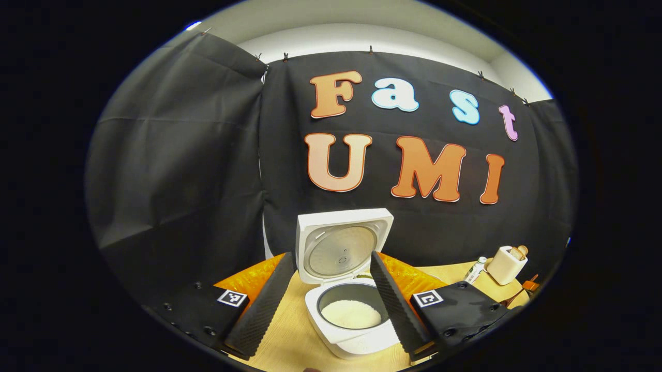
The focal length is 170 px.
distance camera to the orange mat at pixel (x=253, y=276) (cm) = 9.8
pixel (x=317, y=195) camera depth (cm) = 85.2
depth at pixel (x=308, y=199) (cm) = 87.7
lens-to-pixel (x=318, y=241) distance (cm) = 32.7
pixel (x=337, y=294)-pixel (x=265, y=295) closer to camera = pixel (x=265, y=295)
